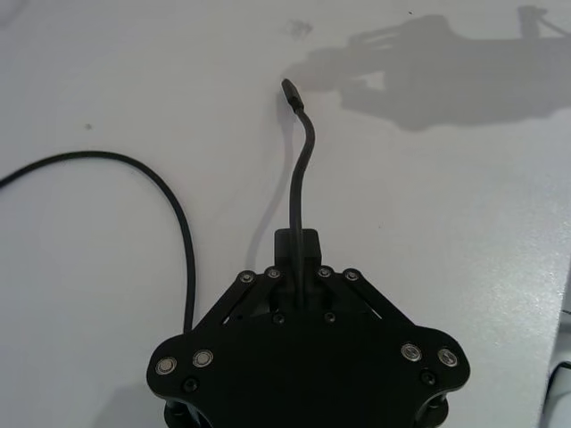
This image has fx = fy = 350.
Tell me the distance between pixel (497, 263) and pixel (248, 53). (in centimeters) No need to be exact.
24 cm
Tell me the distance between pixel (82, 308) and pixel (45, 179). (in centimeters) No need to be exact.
11 cm
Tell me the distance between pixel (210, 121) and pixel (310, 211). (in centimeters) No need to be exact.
11 cm
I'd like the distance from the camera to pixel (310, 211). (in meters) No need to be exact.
0.23 m
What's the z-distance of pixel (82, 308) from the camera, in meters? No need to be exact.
0.21 m
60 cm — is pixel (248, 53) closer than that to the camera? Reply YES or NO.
YES
